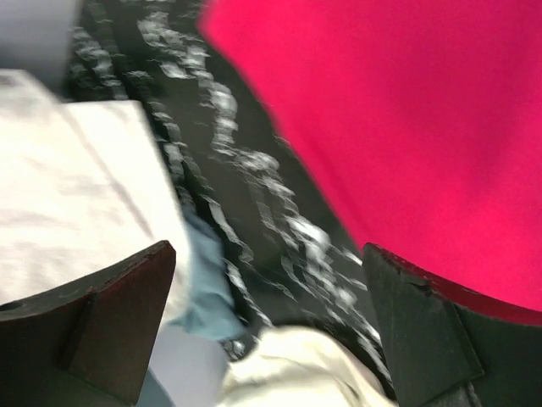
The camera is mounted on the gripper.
**Relative to where the hand is now, is the red cloth seen at (x=405, y=102) left or right?**
Right.

**How much does the wrist need to advance for the fingertips to be even with the grey garment seen at (x=209, y=318)?**
2.4 in.

**What is the forward (approach-axis) distance from the jaw tips to the red cloth seen at (x=405, y=102)?**
4.2 in.

**Does the grey garment seen at (x=209, y=318) lie on the left-hand or right-hand side of the gripper?**
Left.

